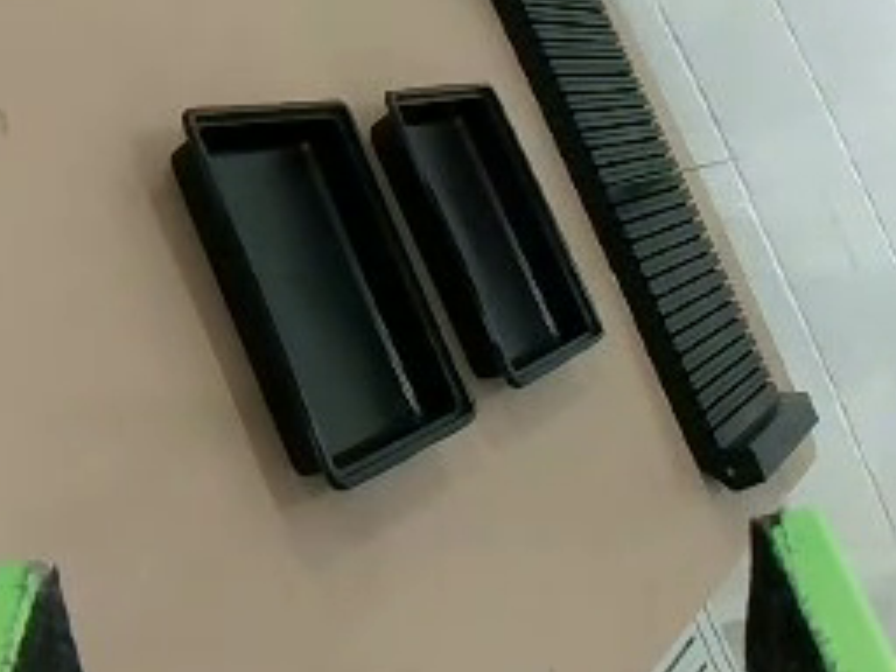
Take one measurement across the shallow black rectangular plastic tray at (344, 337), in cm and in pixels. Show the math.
Physical size ≈ 18.6 cm
Edges: (247, 110), (394, 463)
Apparent size = √((394 - 247)² + (463 - 110)²) = 382 px
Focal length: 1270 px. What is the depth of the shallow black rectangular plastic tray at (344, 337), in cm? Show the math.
Depth = focal length · physical size / apparent size = 1270 · 18.6 / 382 = 61.8 cm
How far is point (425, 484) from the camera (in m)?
0.647
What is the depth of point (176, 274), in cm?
56.5
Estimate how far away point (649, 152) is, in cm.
104.5
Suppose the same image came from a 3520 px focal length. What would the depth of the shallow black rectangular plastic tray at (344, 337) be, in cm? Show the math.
Depth = focal length · physical size / apparent size = 3520 · 18.6 / 382 = 171.4 cm
